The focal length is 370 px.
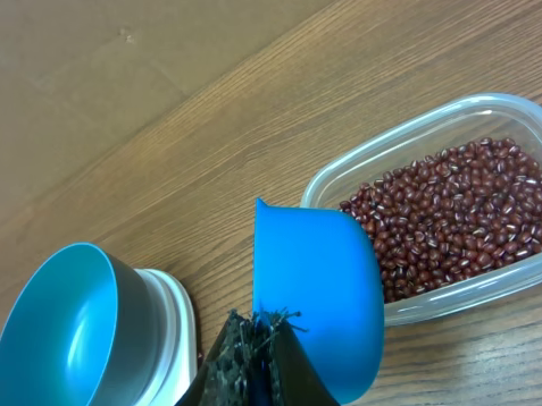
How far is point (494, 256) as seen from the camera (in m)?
0.206

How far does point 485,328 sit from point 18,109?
601 mm

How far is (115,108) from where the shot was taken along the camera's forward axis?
1.745 ft

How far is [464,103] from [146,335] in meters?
0.284

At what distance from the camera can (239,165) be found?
1.375 ft

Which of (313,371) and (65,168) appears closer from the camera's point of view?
(313,371)

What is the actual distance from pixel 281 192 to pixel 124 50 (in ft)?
0.934

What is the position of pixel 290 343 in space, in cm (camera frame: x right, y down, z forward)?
(0.4, 2.9, 7.6)

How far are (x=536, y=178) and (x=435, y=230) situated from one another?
0.063m

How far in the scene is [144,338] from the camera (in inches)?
11.48

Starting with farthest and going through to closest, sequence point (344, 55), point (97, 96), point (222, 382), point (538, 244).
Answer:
point (97, 96), point (344, 55), point (538, 244), point (222, 382)

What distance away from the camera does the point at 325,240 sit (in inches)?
4.92

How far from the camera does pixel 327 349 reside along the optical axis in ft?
0.350

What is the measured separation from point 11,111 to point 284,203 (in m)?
0.426

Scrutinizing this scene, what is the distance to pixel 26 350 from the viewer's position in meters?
0.347

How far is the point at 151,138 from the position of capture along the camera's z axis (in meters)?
0.539

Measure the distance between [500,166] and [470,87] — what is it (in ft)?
0.377

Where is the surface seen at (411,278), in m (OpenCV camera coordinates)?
(0.086, 0.046, 0.225)

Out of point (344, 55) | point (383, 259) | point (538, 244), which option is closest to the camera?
point (538, 244)

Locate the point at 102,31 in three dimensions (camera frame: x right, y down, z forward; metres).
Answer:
(-0.203, -0.208, 0.440)

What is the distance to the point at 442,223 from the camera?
0.227m

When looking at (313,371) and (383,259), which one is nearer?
(313,371)

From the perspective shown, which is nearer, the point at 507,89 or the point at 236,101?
the point at 507,89
